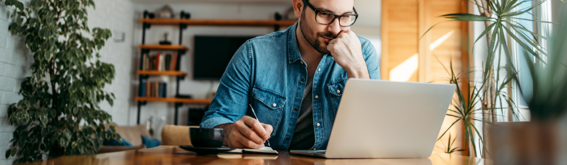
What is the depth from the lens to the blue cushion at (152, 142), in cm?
352.3
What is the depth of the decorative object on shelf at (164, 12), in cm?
524.6
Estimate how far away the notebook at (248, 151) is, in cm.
84.9
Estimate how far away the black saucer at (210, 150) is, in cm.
74.1
